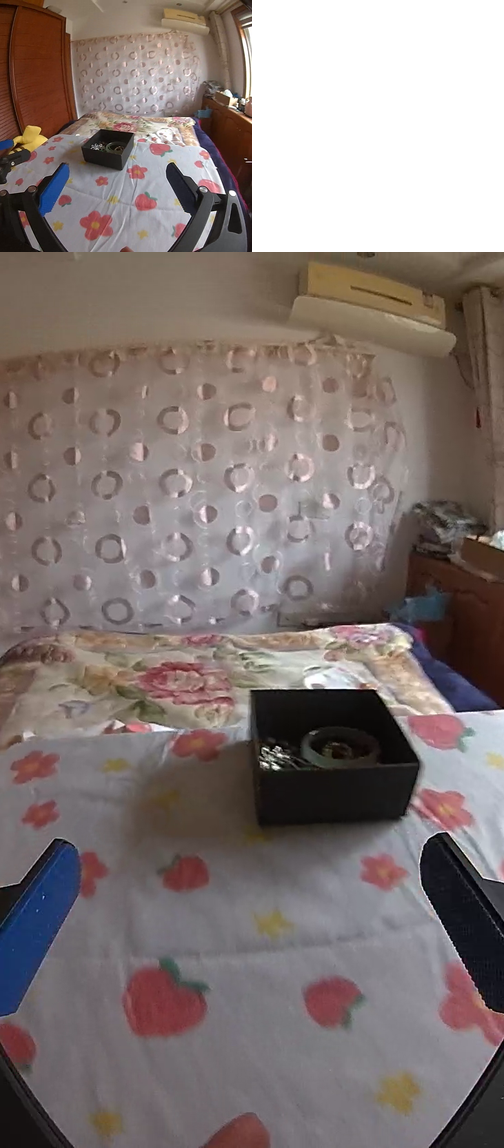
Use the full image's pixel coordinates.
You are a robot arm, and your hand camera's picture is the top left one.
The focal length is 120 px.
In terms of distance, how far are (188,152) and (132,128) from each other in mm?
859

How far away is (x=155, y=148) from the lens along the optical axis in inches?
16.16

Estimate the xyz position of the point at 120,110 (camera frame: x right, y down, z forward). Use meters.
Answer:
(-0.100, -0.300, 2.257)

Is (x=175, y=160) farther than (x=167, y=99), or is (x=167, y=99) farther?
(x=167, y=99)

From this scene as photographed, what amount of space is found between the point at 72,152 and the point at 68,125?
989 mm

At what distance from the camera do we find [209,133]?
1.57m

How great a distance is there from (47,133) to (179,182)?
1.22 meters

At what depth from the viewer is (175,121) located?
1.30m

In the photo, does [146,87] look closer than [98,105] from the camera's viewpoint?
Yes

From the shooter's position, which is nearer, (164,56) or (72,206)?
(72,206)

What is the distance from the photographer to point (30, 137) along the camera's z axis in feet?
1.92

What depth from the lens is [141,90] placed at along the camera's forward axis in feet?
6.70

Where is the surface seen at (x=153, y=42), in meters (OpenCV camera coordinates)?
(0.504, -1.445, 1.652)

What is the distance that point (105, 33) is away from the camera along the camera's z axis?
1.71m

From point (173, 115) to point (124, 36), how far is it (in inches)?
66.06

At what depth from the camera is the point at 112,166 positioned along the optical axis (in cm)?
32.2

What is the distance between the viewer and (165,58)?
1738 mm
